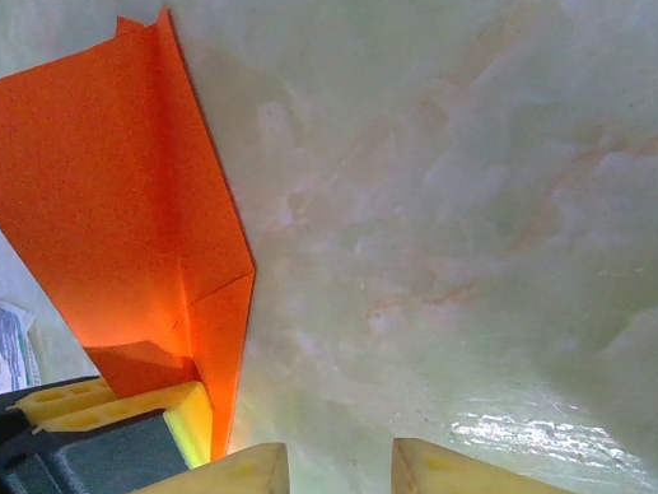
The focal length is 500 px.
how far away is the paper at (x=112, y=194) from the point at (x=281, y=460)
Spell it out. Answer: thirteen centimetres
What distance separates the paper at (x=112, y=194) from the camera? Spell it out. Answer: eighteen centimetres
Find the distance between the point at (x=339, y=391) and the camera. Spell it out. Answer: fifteen centimetres
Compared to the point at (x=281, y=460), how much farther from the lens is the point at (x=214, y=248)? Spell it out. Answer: nine centimetres
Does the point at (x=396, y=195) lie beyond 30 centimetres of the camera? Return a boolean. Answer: false
